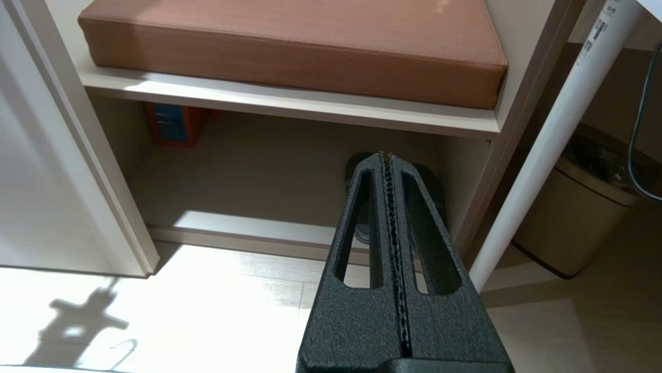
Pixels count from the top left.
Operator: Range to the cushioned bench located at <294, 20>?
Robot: 0.671 m.
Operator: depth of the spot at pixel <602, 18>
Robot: 0.440 m.
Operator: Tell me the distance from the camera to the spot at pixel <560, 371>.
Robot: 0.802 m.
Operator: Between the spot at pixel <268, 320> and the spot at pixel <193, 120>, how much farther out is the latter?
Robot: 0.218 m.
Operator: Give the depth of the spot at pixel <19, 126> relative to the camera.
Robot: 0.626 m.
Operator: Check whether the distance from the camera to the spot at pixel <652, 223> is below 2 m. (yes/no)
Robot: Yes.
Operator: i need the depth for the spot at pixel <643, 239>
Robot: 1.040 m.
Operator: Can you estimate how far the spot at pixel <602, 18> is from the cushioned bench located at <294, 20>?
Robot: 0.439 m.
